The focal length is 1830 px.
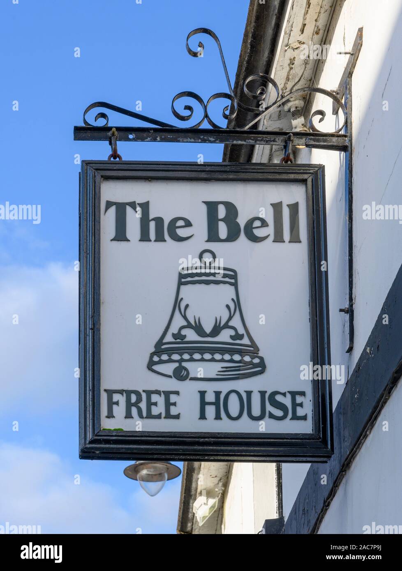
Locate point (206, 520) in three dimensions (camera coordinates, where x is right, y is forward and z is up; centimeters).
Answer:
(6, 2237, -287)

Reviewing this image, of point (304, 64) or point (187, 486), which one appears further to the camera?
point (187, 486)

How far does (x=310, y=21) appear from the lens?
1105 centimetres

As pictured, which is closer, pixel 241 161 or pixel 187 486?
pixel 241 161

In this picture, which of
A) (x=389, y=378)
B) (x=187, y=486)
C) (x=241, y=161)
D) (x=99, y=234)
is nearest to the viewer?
(x=389, y=378)

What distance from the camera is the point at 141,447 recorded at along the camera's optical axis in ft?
24.7

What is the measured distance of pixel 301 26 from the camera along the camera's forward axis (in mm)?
11148

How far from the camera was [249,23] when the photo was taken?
12062 millimetres

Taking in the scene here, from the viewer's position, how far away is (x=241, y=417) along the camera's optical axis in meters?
7.71

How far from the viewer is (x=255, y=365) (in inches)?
311

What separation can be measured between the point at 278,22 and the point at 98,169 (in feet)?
10.6

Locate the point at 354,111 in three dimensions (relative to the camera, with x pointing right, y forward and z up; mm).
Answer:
(784, 9328, 886)

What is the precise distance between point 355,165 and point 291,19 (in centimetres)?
216

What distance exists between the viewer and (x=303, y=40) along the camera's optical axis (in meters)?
11.4

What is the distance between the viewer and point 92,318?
7.98 metres

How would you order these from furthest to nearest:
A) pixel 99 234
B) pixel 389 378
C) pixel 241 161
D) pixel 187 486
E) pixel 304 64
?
pixel 187 486
pixel 241 161
pixel 304 64
pixel 99 234
pixel 389 378

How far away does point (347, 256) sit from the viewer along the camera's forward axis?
9187 mm

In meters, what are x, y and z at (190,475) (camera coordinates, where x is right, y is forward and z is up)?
(-0.12, 20.58, -2.14)

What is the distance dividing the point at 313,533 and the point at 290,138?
2.27 meters

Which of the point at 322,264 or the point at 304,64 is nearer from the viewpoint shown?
the point at 322,264

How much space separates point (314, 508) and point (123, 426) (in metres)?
2.53

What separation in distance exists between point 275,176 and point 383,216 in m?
0.85

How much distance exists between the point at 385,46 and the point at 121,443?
2.21m
